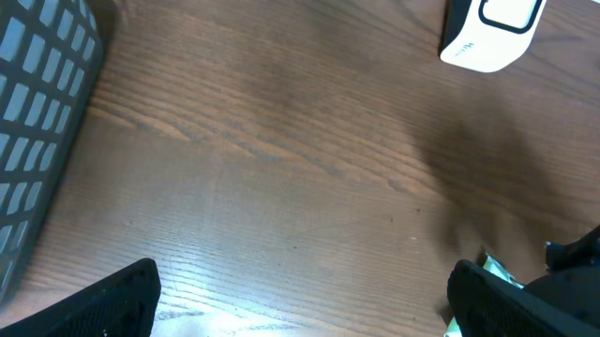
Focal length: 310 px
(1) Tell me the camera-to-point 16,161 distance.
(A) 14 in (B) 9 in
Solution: B
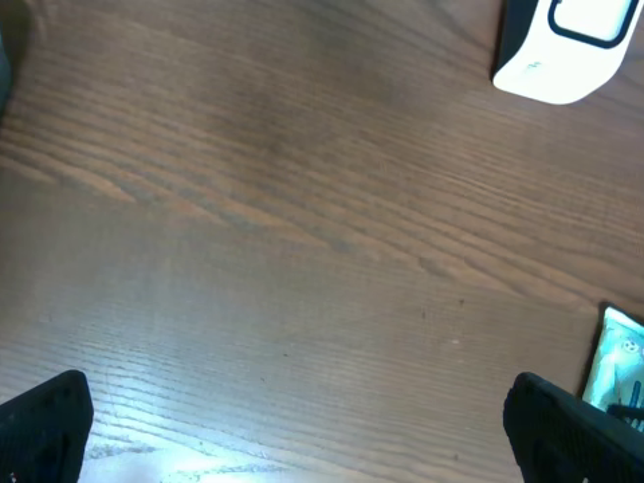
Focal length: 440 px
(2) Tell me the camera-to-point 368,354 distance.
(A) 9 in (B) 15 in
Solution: B
